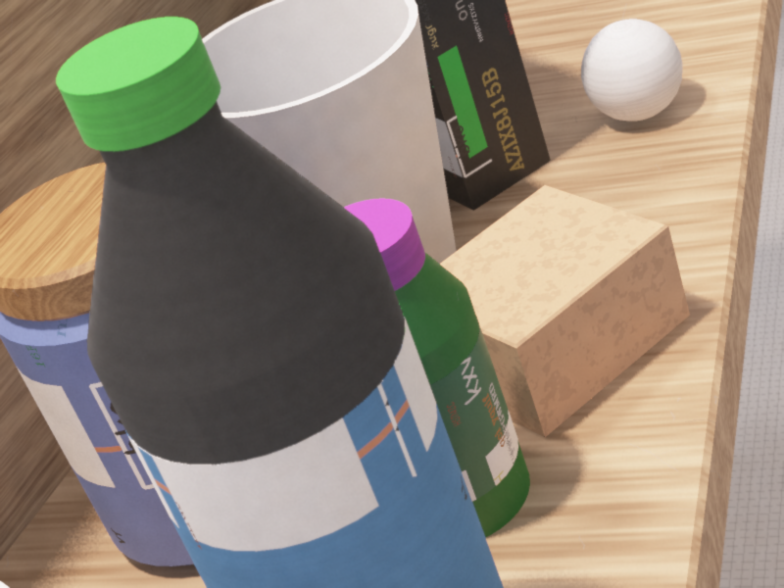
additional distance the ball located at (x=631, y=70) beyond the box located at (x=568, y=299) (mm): 122
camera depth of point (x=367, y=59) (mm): 580
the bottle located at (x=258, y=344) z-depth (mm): 315
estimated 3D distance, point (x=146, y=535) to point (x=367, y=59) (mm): 202
